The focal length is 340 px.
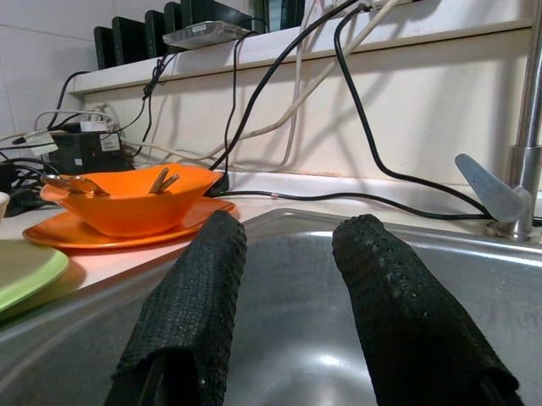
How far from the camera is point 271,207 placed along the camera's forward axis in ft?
1.56

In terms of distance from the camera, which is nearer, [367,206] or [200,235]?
[200,235]

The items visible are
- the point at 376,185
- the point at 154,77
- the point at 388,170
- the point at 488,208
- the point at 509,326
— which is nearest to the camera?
the point at 509,326

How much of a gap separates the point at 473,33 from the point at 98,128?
2.181 ft

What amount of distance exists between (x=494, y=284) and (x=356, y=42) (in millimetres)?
269

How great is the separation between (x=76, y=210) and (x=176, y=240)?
9.8cm

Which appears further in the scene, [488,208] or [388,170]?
[388,170]

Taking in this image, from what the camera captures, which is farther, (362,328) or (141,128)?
(141,128)

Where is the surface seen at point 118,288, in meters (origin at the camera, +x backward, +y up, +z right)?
(-0.273, -0.071, -0.122)

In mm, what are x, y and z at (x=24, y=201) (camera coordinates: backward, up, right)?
(-531, -3, -384)

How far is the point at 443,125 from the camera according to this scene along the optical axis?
1.316ft

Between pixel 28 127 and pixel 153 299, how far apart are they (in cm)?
90.8

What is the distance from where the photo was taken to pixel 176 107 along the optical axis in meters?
0.67

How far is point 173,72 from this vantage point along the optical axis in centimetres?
61.2

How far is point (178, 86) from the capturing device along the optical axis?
65.5cm

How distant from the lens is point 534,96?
0.30m

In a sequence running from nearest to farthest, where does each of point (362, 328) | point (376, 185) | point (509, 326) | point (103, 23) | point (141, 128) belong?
point (362, 328)
point (509, 326)
point (376, 185)
point (141, 128)
point (103, 23)

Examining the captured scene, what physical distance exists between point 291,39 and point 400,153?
0.687ft

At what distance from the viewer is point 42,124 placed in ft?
2.61

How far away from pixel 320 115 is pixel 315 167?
76mm

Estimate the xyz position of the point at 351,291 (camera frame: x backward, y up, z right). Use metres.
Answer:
(-0.090, -0.024, 0.021)

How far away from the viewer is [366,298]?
79 mm

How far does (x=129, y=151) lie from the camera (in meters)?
0.74
